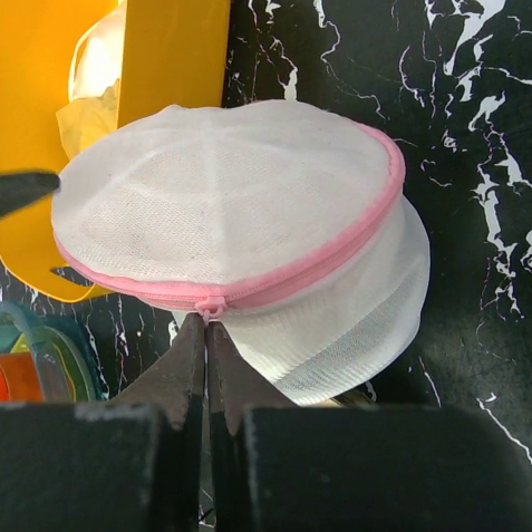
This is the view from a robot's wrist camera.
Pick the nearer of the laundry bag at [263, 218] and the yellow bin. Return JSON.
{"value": "laundry bag"}
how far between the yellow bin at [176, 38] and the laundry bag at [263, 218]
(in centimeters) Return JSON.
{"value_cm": 22}
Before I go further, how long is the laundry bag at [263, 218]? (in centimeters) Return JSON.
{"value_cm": 18}
